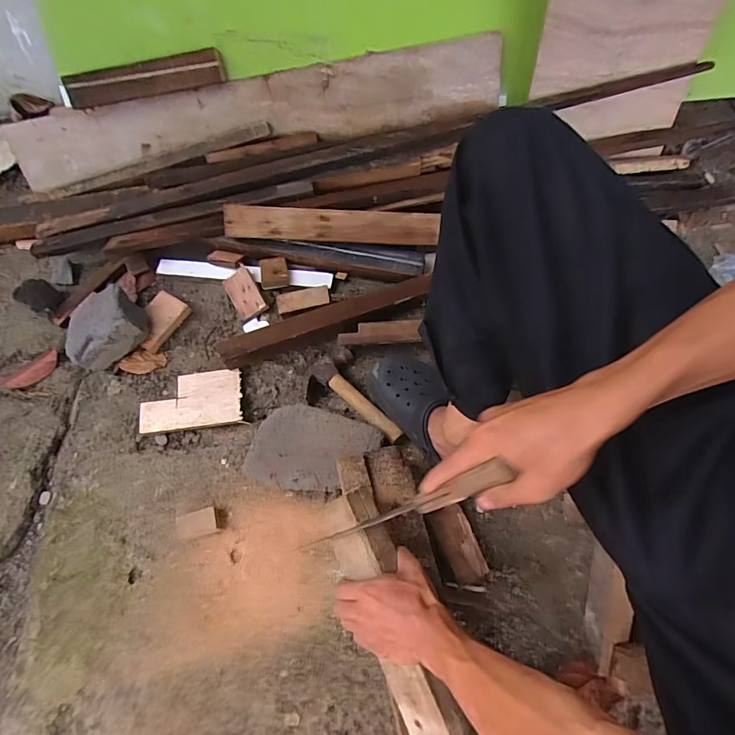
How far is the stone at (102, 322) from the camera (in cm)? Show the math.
Endpoints: (72, 363), (136, 304)
Physical size ≈ 15.9 cm
Apparent size = √((136 - 72)² + (363 - 304)²) = 87 px
Focal length ≈ 450 px
Depth = focal length · physical size / apparent size = 450 · 15.9 / 87 = 82.2 cm
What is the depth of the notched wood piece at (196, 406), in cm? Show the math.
Endpoints: (139, 408), (242, 395)
Physical size ≈ 18.6 cm
Apparent size = √((242 - 139)² + (408 - 395)²) = 104 px
Depth = focal length · physical size / apparent size = 450 · 18.6 / 104 = 80.5 cm
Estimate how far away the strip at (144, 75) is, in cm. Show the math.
Endpoints: (67, 95), (223, 64)
Physical size ≈ 30.5 cm
Apparent size = √((223 - 67)² + (95 - 64)²) = 159 px
Depth = focal length · physical size / apparent size = 450 · 30.5 / 159 = 86.3 cm
